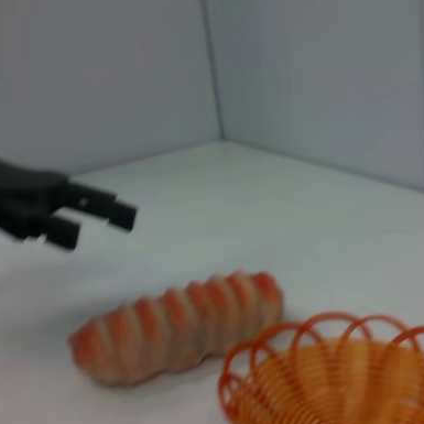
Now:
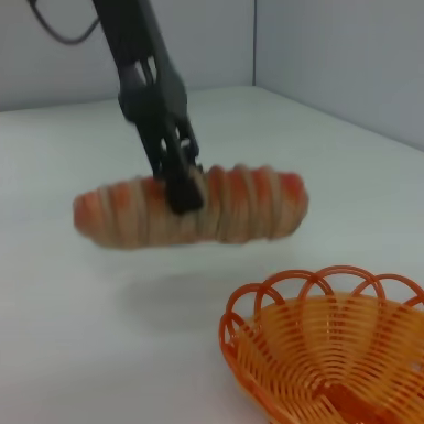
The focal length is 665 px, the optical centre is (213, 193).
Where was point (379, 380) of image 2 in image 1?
[379, 419]
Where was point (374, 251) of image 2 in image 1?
[359, 290]
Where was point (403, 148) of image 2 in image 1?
[373, 184]
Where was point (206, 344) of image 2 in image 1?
[208, 405]
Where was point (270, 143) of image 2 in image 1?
[245, 196]
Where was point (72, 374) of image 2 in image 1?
out of view
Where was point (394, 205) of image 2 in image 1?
[372, 242]
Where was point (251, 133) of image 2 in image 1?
[226, 188]
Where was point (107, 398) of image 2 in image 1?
out of view
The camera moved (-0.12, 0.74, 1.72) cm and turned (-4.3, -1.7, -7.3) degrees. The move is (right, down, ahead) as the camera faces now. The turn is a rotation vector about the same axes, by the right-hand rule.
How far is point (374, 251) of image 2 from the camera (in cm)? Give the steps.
In image 1: (359, 290)
Lens distortion: small
With the camera's turn undone = (359, 290) rotated by (4.3, 1.7, 7.3) degrees = (368, 259)
Disparity in y = 259 - 251 = 8 px, too small to triangulate
Depth by eye ~ 49.1 cm
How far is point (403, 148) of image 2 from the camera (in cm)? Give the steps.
In image 1: (373, 184)
Lens distortion: small
With the camera's turn undone = (373, 184) rotated by (4.3, 1.7, 7.3) degrees = (397, 156)
Disparity in y = 156 - 148 = 8 px, too small to triangulate
Depth by eye ~ 72.3 cm
